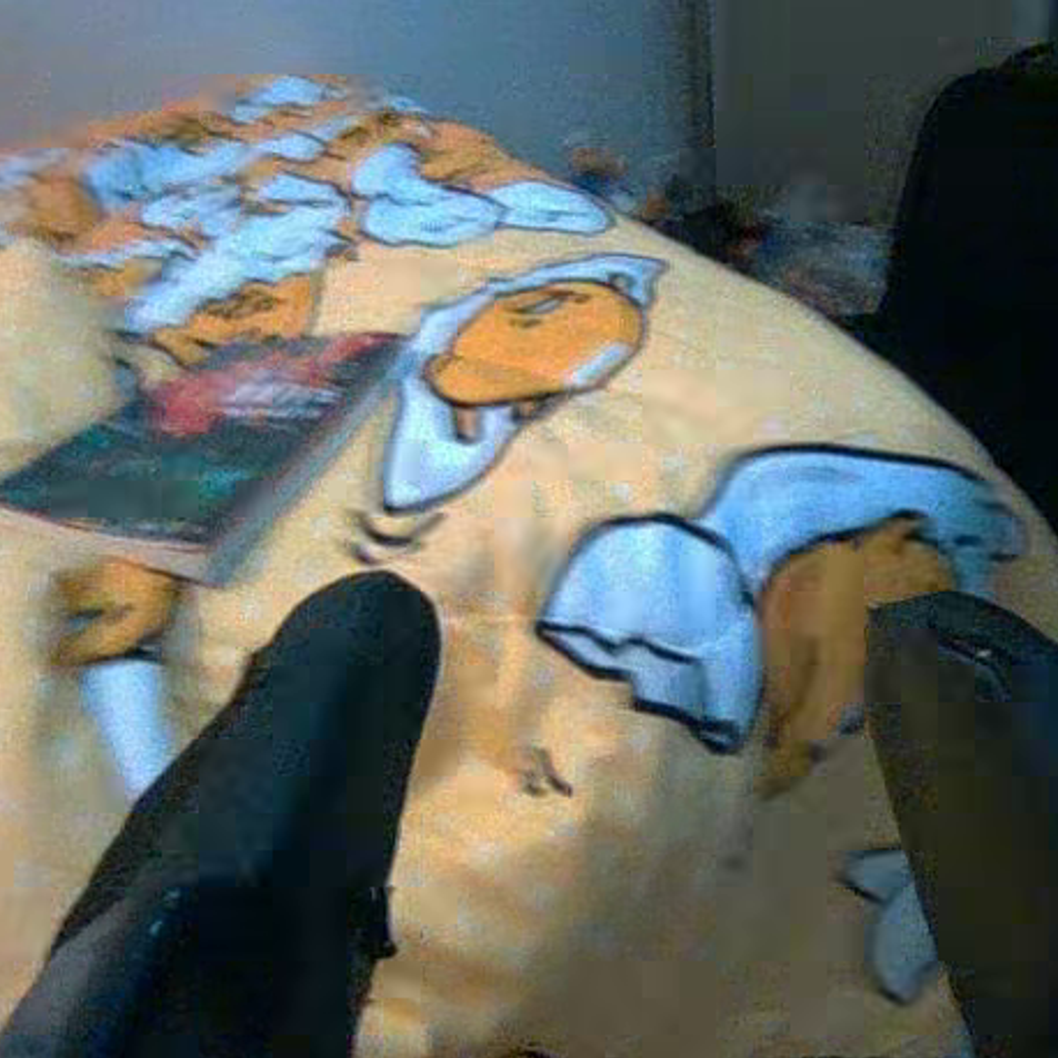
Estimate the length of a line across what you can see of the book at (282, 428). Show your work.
True span: about 19.0 cm
Edges: (87, 544), (391, 364)
Apparent span = sqrt((391 - 87)^2 + (544 - 364)^2) = 353 px
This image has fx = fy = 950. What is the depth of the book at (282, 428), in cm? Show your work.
Distance from the camera = focal length * true span / apparent span = 950 * 19.0 / 353 = 51.1 cm
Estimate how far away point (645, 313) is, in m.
0.550
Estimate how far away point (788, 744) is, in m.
0.463
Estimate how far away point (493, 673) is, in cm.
41.7
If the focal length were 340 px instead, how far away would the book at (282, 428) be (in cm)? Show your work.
Distance from the camera = focal length * true span / apparent span = 340 * 19.0 / 353 = 18.3 cm
